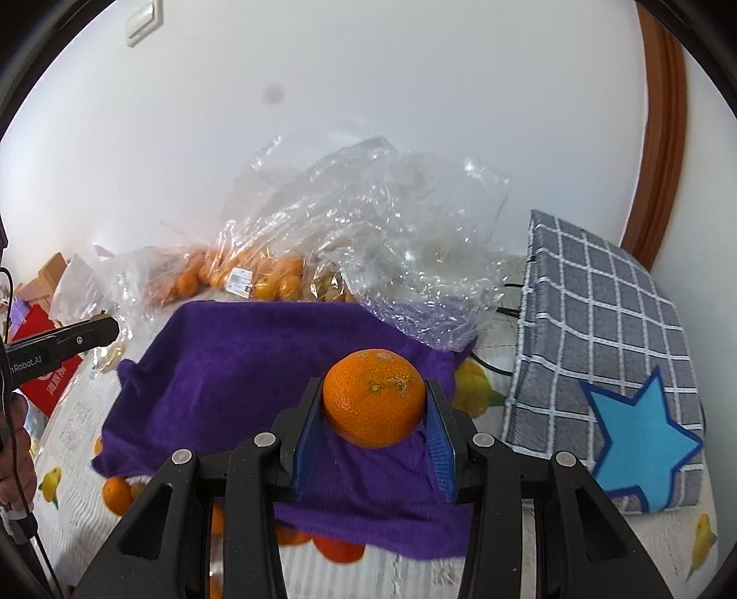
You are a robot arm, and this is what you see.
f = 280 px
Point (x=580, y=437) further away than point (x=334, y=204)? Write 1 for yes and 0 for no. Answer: 0
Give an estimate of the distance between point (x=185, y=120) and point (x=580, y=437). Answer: 24.8in
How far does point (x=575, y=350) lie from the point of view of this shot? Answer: 8.6in
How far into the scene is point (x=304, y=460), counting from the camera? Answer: 2.9in
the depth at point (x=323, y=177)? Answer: 13.7in
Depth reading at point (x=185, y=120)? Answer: 11.7in
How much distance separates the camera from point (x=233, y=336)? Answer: 12.2in
